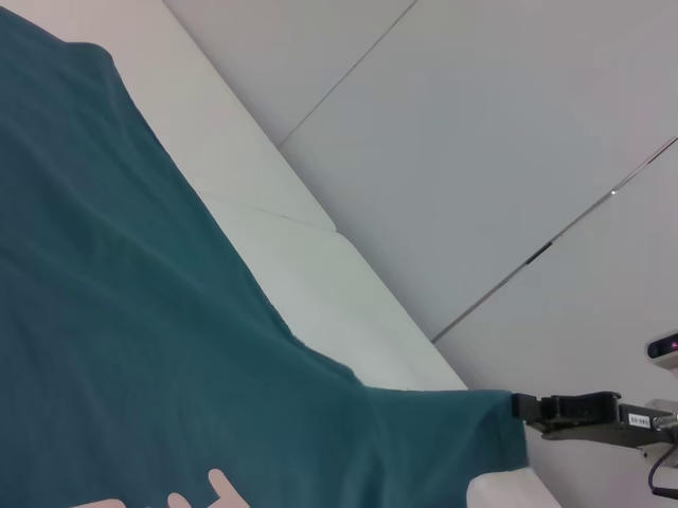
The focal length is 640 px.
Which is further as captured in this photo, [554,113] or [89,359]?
[554,113]

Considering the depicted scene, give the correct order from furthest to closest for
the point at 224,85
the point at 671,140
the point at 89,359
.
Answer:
the point at 224,85, the point at 671,140, the point at 89,359

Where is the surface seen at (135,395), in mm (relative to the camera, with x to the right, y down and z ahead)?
(-100, 70, 331)

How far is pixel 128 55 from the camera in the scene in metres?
0.753

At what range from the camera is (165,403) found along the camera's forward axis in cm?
34.3

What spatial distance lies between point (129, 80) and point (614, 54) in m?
0.574

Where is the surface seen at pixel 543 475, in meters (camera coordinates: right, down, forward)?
(0.262, 0.270, 0.808)

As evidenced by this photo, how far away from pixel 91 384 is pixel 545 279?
64.0 cm

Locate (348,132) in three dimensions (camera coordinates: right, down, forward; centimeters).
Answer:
(2.3, -18.9, 96.7)

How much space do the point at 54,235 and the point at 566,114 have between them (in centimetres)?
65.7

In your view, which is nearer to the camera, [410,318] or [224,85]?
[410,318]

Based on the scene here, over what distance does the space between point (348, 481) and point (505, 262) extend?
1.650 ft

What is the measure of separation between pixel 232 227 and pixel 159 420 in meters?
0.307

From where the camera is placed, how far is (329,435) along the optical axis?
1.430 feet

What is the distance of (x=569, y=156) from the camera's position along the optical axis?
81.6 cm

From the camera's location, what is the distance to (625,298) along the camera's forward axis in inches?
30.60

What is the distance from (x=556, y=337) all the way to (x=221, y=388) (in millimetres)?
540

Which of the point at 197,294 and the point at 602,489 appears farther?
the point at 602,489

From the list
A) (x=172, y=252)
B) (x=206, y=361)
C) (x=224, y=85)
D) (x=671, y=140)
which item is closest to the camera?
(x=206, y=361)

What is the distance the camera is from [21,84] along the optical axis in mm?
490

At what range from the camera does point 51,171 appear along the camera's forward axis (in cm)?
43.1

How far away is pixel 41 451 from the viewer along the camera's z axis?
267 mm

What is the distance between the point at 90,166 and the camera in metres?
0.477
